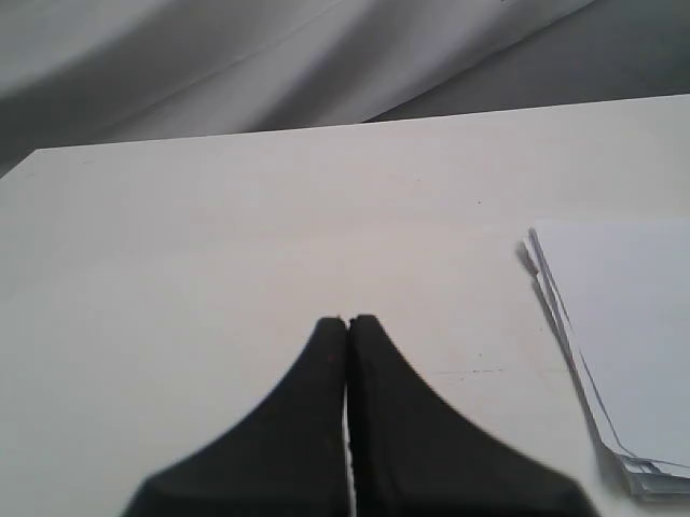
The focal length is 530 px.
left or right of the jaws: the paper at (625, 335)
right
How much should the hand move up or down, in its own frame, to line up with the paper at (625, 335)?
103 mm down
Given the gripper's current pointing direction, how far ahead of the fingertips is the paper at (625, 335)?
188 mm
